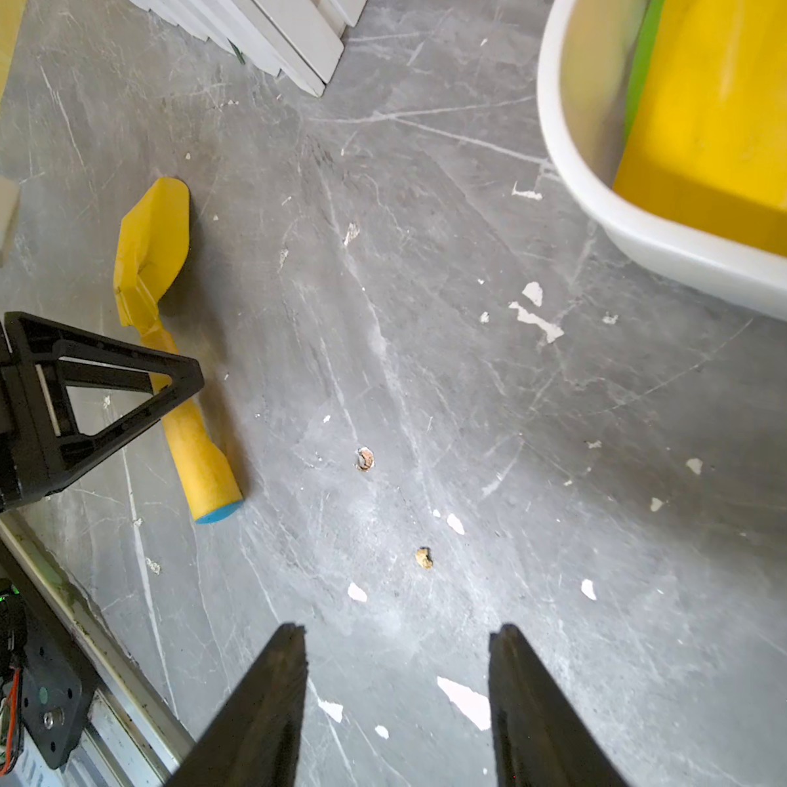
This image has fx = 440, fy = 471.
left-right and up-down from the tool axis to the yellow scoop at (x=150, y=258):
Left 5.5 inches / up 1.6 inches.
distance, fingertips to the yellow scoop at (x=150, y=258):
9.7 inches.
